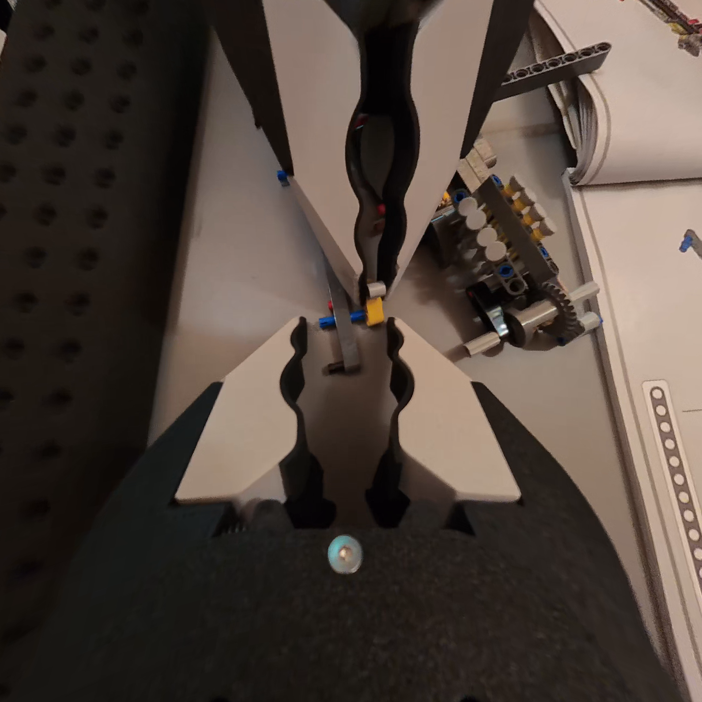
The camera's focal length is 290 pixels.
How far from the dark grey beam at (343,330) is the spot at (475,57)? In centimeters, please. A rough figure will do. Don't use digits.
eleven centimetres
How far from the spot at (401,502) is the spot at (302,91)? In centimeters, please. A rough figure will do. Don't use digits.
sixteen centimetres
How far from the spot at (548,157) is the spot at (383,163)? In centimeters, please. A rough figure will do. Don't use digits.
eleven centimetres
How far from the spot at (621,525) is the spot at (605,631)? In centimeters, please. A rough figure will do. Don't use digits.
fourteen centimetres
